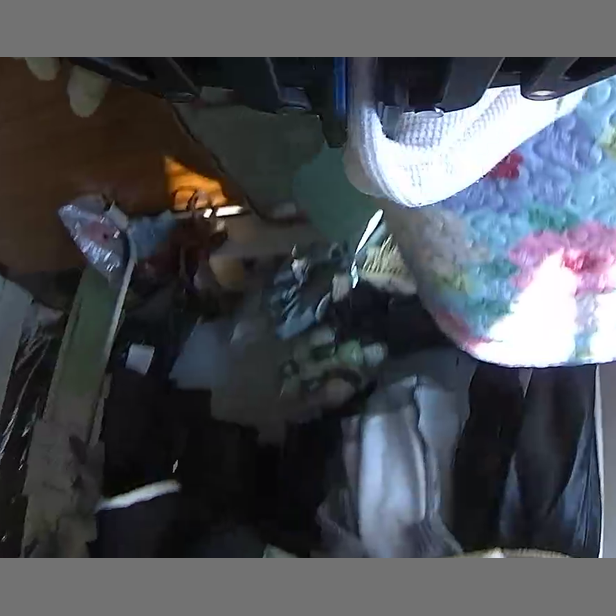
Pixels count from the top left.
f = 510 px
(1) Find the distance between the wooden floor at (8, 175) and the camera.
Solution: The wooden floor at (8, 175) sits 159 cm from the camera.
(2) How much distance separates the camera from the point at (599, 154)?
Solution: The depth of the point at (599, 154) is 33 cm.
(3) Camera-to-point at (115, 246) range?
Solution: From the viewpoint of this photo, the point at (115, 246) is 172 cm away.
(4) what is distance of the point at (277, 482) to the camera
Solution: The point at (277, 482) appears at a camera distance of 120 cm.
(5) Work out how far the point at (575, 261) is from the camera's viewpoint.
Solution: The camera depth at the point at (575, 261) is 48 cm.
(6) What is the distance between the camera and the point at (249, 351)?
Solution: From the viewpoint of this photo, the point at (249, 351) is 152 cm away.
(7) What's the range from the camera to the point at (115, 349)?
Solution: The camera is separated from the point at (115, 349) by 164 cm.
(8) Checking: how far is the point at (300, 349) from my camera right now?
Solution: In camera coordinates, the point at (300, 349) has a depth of 141 cm.
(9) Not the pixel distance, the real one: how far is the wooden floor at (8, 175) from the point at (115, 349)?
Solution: The distance from the wooden floor at (8, 175) to the point at (115, 349) is 73 cm.
